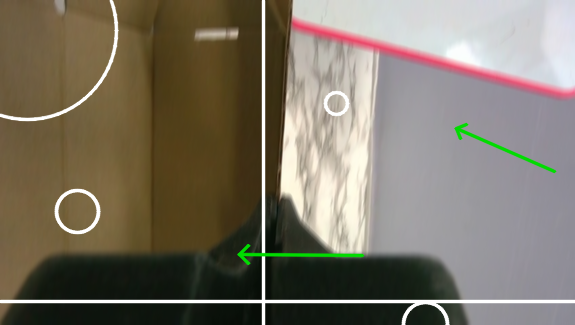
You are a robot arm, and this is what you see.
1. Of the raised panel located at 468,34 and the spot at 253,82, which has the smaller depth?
the spot at 253,82
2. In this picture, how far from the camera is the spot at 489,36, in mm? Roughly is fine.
about 265 mm
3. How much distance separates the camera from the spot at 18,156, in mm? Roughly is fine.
about 146 mm
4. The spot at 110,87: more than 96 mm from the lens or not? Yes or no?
yes
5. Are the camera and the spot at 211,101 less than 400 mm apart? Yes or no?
yes
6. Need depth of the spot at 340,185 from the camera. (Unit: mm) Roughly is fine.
about 458 mm
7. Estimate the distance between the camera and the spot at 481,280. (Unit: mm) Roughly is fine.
about 497 mm
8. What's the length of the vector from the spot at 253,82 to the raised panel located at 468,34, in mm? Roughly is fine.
about 212 mm
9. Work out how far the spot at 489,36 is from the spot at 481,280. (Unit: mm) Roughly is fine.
about 418 mm
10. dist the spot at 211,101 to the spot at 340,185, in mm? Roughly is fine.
about 305 mm
